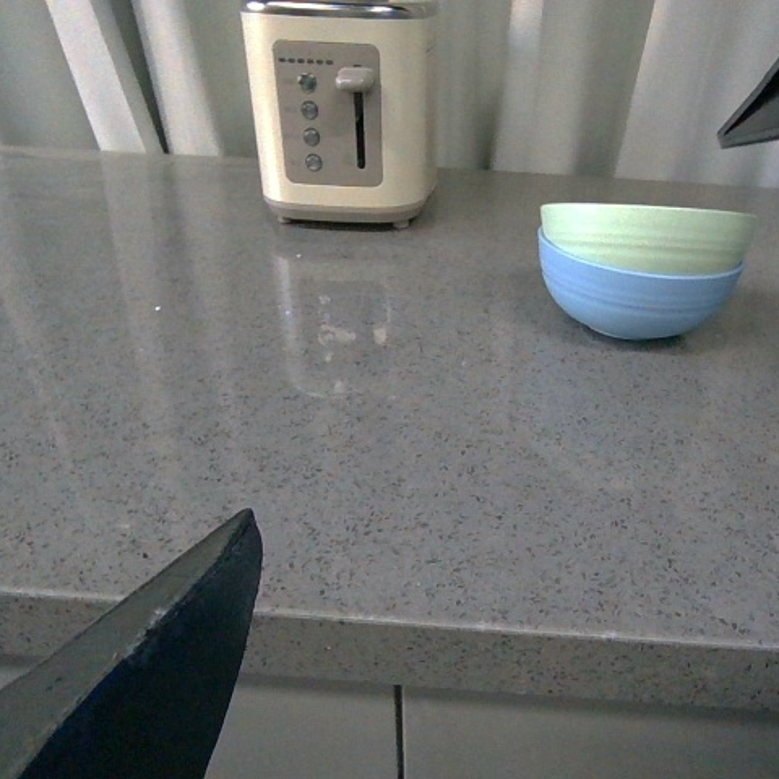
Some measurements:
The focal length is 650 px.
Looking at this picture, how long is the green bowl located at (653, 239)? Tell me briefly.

Somewhere around 12.2cm.

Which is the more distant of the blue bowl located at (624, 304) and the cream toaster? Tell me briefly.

I think the cream toaster.

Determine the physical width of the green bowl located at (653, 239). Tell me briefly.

Approximately 3.7cm.

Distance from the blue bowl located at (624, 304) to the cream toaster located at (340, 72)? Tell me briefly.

Best guess: 29.7cm.

